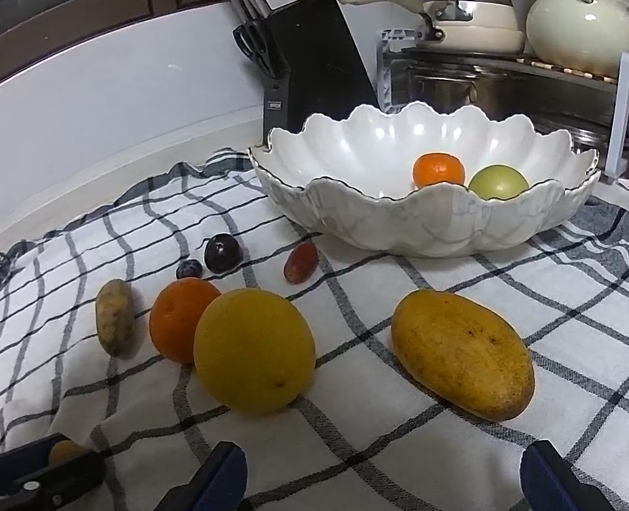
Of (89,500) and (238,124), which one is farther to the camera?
(238,124)

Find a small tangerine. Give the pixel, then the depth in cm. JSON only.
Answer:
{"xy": [439, 168], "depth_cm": 32.1}

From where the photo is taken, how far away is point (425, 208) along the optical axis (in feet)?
0.668

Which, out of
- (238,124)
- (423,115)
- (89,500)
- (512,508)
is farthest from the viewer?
(238,124)

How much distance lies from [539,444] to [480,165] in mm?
353

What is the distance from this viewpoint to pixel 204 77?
1.796 ft

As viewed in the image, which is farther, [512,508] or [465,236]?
[465,236]

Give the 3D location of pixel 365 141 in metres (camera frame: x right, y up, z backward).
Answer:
(0.052, 0.129, -0.424)

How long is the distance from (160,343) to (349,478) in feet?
0.406

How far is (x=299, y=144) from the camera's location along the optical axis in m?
0.388

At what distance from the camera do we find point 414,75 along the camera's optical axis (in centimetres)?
56.1

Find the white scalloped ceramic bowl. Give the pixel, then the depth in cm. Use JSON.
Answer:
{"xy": [390, 218], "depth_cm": 22.0}

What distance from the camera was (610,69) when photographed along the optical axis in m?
0.364

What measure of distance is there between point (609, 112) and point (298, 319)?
0.625m

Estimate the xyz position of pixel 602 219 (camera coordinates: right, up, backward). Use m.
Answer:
(0.255, 0.046, -0.285)

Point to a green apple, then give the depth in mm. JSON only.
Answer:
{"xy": [498, 181], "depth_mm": 260}

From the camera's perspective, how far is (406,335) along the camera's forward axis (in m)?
0.168

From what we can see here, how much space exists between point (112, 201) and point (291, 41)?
325 millimetres

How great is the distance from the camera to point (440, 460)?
139 mm

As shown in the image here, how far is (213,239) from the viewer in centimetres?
29.4
